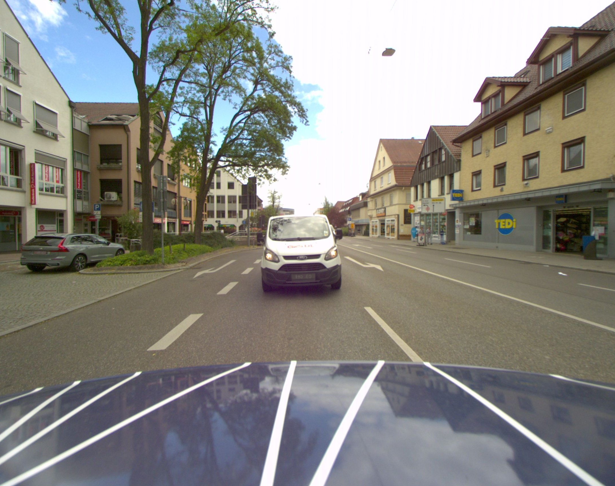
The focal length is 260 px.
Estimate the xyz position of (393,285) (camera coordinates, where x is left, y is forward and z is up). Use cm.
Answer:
(-236, 740, -116)

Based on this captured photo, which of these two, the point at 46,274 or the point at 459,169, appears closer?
the point at 46,274

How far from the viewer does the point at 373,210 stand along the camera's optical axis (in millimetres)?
45022

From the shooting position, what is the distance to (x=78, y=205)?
2173 cm

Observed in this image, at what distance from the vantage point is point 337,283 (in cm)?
615

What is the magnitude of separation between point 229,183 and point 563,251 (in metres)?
55.3

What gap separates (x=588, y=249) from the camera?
12.0 meters

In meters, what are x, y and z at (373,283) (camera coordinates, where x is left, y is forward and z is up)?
(-1.93, 7.83, -1.18)

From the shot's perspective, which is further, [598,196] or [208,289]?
[598,196]

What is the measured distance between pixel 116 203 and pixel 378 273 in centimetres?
2495

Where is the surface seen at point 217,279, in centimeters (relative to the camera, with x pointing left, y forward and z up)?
(319, 898, -128)

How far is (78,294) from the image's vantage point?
7.15m

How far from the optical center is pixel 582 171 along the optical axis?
512 inches

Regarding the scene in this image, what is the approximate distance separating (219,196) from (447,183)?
1981 inches

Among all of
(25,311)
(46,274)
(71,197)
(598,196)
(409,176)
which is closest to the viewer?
(25,311)

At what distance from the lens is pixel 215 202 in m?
57.8

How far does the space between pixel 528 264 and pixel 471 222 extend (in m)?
9.47

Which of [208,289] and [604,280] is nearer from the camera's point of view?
[208,289]

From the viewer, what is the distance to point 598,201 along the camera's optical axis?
484 inches

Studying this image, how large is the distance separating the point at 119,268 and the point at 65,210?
14432 millimetres

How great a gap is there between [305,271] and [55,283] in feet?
30.6

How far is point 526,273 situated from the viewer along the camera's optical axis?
9.74m

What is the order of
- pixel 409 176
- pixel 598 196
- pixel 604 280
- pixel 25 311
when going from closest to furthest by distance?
pixel 25 311 → pixel 604 280 → pixel 598 196 → pixel 409 176
